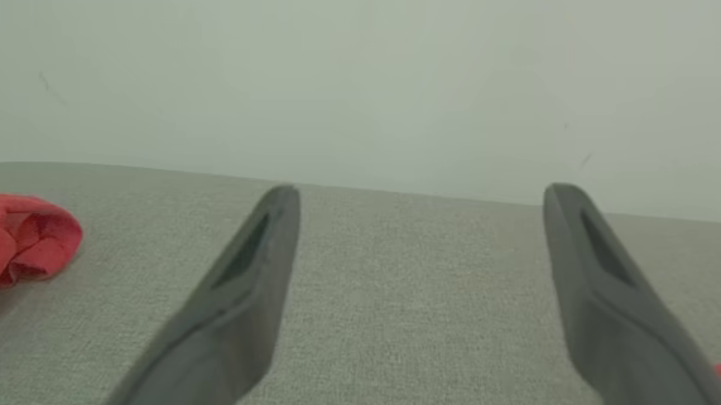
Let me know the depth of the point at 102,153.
70.1 cm
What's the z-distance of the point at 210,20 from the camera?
64.4 cm
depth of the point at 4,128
69.3 cm
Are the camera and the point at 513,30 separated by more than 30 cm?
yes
